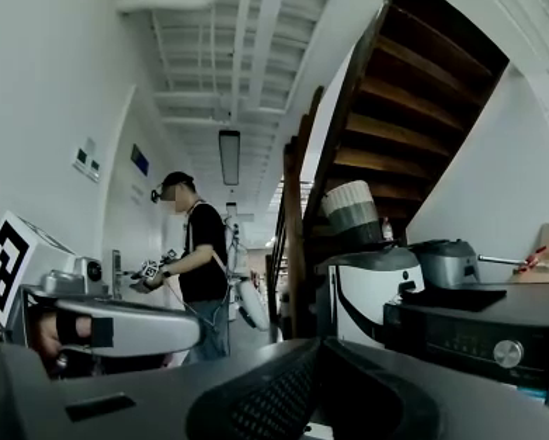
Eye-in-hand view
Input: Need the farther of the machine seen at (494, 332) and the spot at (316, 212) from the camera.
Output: the spot at (316, 212)
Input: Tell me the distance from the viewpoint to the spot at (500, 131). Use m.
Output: 1.051 m
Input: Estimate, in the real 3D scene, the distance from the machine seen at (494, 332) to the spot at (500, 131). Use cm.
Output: 182.5 cm
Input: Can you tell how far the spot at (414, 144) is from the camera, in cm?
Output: 144.8 cm
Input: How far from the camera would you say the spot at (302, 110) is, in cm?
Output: 179.2 cm
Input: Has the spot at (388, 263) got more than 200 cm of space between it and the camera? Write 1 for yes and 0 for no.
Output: 0
